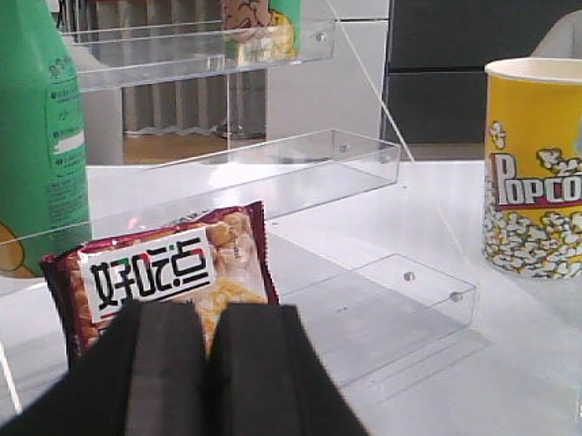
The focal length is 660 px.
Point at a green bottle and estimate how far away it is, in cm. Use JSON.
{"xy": [22, 117], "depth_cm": 35.5}
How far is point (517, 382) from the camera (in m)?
0.448
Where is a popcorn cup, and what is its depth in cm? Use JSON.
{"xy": [544, 195], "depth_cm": 55.3}
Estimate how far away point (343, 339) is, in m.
0.503
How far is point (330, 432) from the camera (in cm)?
8.1
